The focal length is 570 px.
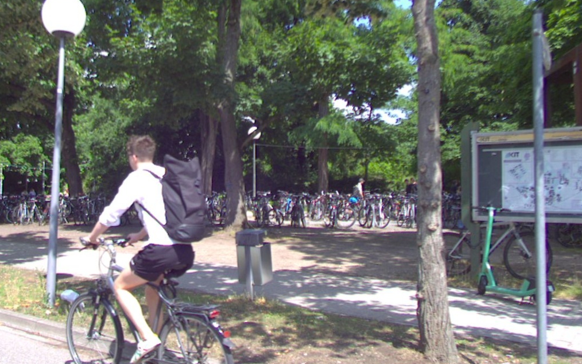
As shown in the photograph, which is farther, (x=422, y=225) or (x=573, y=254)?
(x=573, y=254)

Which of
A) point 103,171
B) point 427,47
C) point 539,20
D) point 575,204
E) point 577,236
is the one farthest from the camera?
point 103,171

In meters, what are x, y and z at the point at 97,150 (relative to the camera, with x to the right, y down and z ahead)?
(-12.39, -1.99, 35.26)

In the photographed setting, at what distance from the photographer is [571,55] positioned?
15093 millimetres

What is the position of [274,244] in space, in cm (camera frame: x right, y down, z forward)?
(-45, 150, 1446)

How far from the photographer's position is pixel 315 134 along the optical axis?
3202 cm

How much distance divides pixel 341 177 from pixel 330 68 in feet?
108

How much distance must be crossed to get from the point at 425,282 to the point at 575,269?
2682 mm

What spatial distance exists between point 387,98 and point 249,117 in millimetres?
3414

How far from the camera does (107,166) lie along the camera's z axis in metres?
33.9

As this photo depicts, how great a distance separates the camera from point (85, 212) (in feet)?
64.3

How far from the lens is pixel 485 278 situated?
867cm

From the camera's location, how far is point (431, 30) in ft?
16.2

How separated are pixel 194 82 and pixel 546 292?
8.66 m

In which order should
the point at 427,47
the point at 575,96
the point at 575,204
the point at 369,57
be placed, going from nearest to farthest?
the point at 427,47 < the point at 575,204 < the point at 369,57 < the point at 575,96

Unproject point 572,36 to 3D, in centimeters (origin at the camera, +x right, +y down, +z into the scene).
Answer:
(665, -342, 1537)

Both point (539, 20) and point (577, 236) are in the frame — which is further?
point (577, 236)

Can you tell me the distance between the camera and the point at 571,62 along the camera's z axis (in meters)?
15.1

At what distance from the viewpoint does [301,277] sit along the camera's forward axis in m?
9.41

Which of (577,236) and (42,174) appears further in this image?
(42,174)

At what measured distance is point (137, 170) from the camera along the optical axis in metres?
38.0

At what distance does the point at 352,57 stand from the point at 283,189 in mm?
25665

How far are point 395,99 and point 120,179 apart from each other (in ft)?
100
